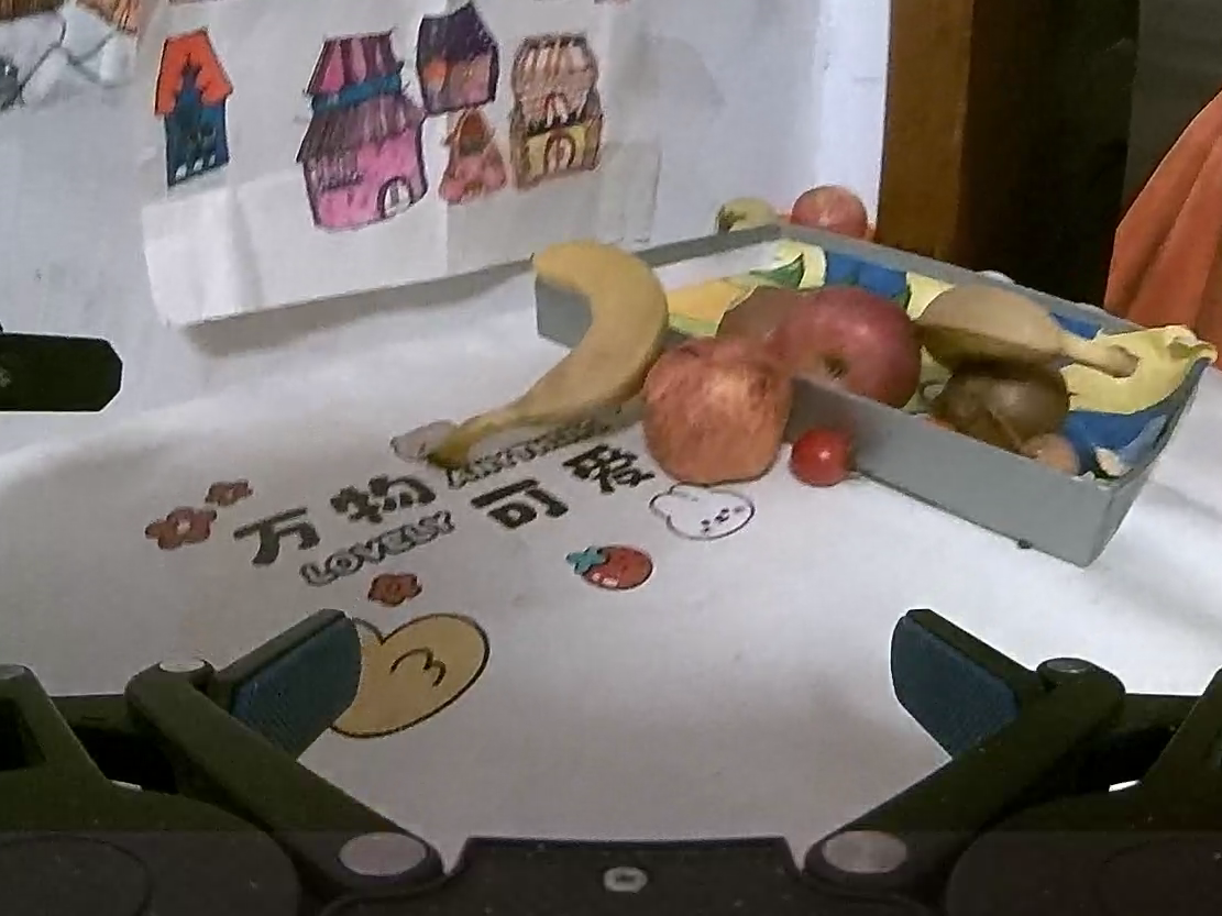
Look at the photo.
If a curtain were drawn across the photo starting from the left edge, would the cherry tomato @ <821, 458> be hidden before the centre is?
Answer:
No.
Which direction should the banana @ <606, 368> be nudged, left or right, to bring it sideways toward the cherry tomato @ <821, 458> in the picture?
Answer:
Right.
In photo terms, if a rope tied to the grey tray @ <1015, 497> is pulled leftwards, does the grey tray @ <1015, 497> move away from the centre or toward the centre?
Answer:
Toward the centre.
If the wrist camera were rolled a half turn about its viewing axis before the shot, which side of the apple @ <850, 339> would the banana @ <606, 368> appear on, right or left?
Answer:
Right.
